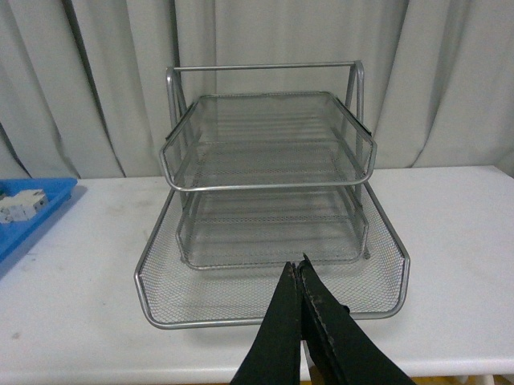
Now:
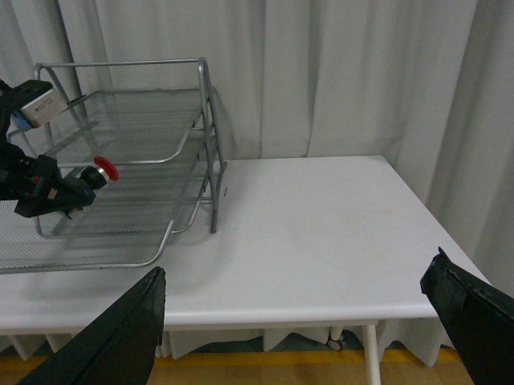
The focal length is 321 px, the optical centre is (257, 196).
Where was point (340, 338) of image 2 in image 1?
hidden
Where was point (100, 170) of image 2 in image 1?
moved
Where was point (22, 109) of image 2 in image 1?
moved
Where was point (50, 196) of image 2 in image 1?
moved
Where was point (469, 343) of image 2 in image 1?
on the gripper
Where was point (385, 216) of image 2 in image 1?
hidden
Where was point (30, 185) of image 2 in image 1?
moved
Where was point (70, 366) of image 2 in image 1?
on the gripper
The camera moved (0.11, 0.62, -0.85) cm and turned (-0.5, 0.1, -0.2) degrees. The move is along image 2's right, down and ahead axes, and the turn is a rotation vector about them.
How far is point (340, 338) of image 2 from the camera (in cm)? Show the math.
Match in image 1: hidden, so can't triangulate
Estimated depth: about 101.7 cm
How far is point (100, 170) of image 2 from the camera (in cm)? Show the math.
Match in image 1: it moved, so can't triangulate
Estimated depth: about 36.6 cm
